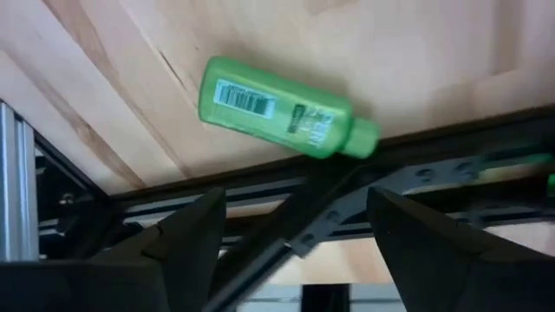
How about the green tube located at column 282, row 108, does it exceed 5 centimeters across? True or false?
false
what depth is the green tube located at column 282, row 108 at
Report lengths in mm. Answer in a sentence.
From the viewpoint of this photo, the green tube located at column 282, row 108 is 149 millimeters away.
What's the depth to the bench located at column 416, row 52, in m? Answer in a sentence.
The bench located at column 416, row 52 lies at roughly 0.141 meters from the camera.
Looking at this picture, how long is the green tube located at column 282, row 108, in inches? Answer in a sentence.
The length of the green tube located at column 282, row 108 is about 4.0 inches.
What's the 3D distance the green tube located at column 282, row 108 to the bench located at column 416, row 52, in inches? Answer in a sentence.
As the crow flies, the green tube located at column 282, row 108 to the bench located at column 416, row 52 is 2.9 inches.
